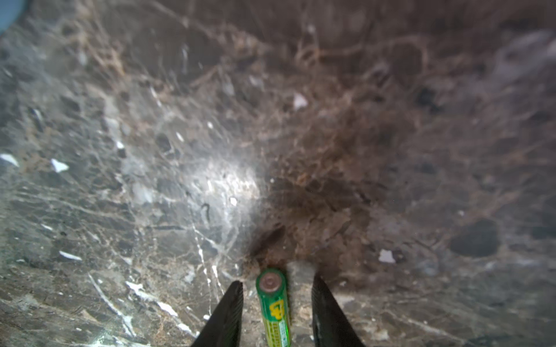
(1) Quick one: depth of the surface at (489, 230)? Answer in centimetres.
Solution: 6.9 cm
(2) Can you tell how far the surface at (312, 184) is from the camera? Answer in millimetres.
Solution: 72 mm
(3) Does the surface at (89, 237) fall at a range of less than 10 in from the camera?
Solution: yes
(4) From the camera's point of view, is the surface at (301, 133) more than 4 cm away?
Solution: yes
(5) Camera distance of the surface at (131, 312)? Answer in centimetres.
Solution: 14.3 cm
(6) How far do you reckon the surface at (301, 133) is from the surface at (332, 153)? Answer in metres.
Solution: 0.012 m
